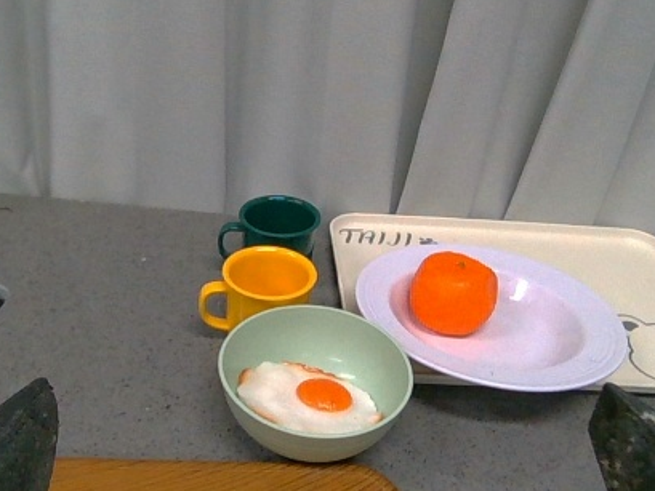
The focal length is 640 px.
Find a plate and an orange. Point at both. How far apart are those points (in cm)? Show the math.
Plate: pixel (551, 336), depth ≈ 57.2 cm
Orange: pixel (455, 288), depth ≈ 53.6 cm
Difference in the image plane ≈ 10.7 cm
Depth difference = 57.2 − 53.6 = 3.6 cm
Total distance = √(difference in the image plane² + depth difference²) = √(10.7² + 3.6²) = 11.3 cm
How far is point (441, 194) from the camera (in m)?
0.708
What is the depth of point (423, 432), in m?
0.473
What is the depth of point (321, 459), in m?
0.412
